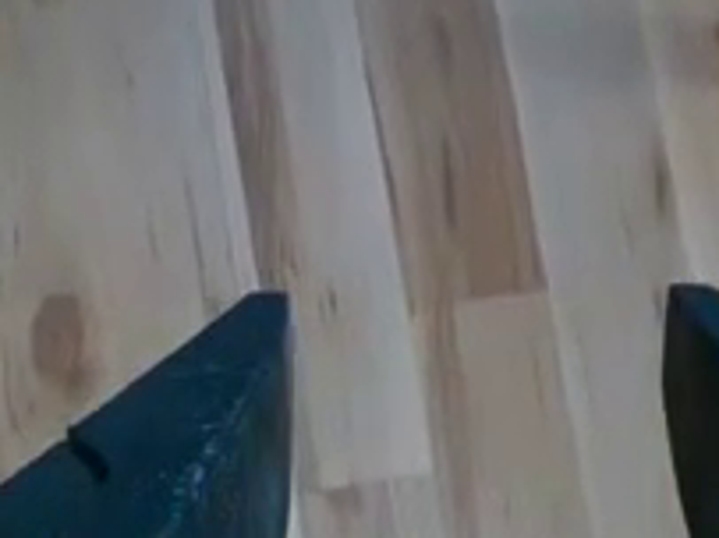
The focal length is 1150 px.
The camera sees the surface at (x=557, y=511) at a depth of 0.36 metres.
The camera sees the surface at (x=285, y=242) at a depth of 0.36 metres.
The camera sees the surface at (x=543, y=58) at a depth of 0.36 metres.
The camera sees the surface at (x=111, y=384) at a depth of 0.37 metres.
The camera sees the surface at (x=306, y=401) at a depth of 0.36 metres.
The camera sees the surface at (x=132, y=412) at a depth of 0.08 metres.
